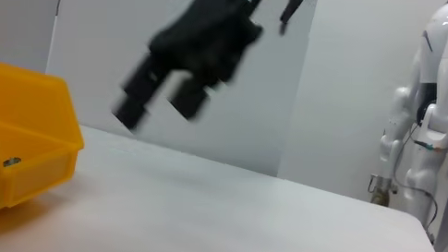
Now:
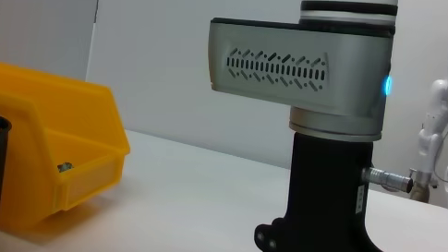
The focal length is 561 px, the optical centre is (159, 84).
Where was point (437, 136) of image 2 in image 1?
[398, 142]
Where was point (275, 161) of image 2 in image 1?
[236, 161]
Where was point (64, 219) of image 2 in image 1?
[10, 216]
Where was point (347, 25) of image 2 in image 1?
moved
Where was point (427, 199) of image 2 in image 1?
[387, 204]
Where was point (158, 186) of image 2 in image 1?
[114, 184]
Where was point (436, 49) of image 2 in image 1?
[399, 57]
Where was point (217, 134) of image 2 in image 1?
[178, 133]
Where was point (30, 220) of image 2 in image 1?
out of view
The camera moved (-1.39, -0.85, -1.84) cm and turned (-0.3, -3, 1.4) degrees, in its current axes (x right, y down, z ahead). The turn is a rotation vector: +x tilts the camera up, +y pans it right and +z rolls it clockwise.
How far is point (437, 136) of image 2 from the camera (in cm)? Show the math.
In image 1: (398, 142)
Lens distortion: small
With the camera's turn undone = (398, 142) rotated by (0.3, 3, -1.4) degrees = (435, 134)
Disparity in x = 435 - 437 = -2 px, too small to triangulate
Depth ≈ 216.6 cm
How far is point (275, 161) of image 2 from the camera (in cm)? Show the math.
In image 1: (236, 161)
Lens distortion: small
With the camera's turn undone = (236, 161) rotated by (0.3, 3, -1.4) degrees = (268, 156)
Disparity in x = 268 - 275 = -7 px, too small to triangulate
Depth ≈ 88.2 cm
